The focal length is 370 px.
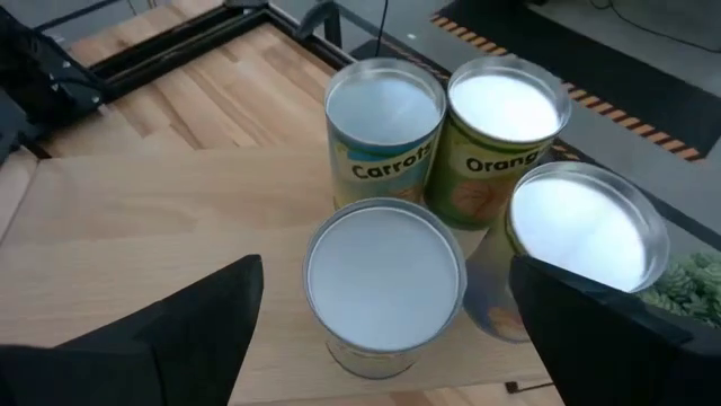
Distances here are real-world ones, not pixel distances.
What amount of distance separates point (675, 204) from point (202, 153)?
70.25 inches

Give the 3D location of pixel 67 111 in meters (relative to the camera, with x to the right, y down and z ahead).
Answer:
(-0.416, -0.134, 0.517)

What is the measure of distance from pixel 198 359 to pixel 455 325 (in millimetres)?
207

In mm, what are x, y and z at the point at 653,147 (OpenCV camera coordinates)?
(1295, -252, 1578)

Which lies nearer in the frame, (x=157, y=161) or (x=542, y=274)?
(x=542, y=274)

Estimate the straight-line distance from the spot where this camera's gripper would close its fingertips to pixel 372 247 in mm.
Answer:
56

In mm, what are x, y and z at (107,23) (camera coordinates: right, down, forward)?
(-1418, -1031, 2049)

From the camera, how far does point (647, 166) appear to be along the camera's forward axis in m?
1.527

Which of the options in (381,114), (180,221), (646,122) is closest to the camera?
(381,114)

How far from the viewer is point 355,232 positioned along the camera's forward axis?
168mm

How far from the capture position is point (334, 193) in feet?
0.905

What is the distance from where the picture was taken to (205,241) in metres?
0.272

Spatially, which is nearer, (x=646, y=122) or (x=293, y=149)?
(x=293, y=149)

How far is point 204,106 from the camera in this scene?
54.9 centimetres

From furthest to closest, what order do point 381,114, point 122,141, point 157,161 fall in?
point 122,141, point 157,161, point 381,114

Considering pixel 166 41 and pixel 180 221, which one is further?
pixel 166 41

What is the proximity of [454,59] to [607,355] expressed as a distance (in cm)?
204.0

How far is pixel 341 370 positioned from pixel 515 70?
0.214m

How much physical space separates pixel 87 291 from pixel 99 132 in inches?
14.40

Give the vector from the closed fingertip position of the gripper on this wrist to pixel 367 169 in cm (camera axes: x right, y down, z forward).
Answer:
(-0.5, -3.9, 10.0)

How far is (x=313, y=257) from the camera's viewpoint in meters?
0.164

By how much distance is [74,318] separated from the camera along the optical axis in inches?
9.55

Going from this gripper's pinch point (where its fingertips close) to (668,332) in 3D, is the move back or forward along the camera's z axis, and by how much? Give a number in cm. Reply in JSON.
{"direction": "back", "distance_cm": 4.7}

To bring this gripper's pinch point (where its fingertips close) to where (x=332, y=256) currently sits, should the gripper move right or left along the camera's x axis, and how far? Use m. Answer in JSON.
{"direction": "left", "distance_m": 0.022}

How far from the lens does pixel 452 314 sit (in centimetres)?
15.0

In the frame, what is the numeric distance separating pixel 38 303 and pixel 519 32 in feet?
7.645

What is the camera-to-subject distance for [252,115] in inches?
21.18
